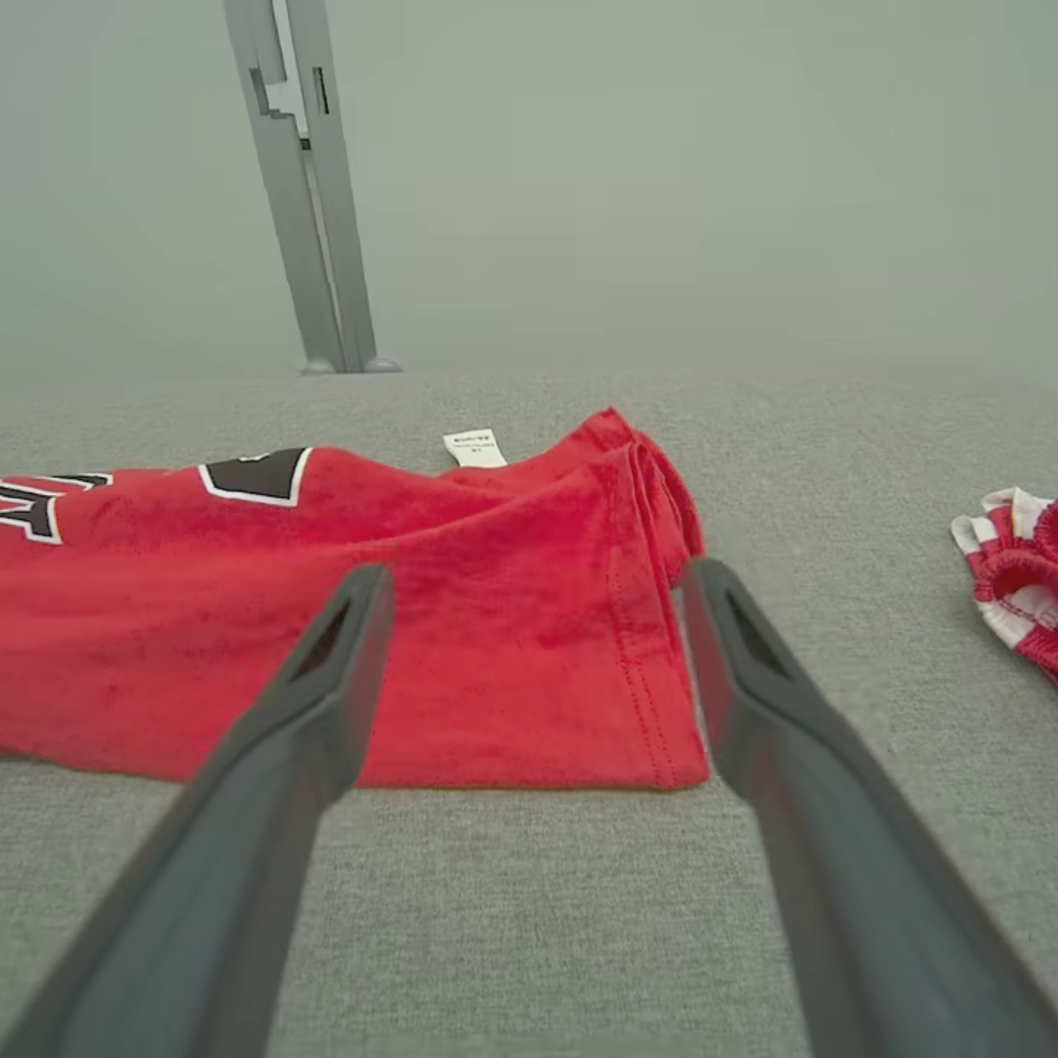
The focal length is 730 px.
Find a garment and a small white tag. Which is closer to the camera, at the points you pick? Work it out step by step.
Garment: at (44, 614), depth ≈ 23.9 cm
Small white tag: at (475, 445), depth ≈ 37.1 cm
Comparison: 23.9 < 37.1
Closer: garment
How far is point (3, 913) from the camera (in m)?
0.20
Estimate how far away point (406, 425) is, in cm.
39.6
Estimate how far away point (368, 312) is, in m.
0.73
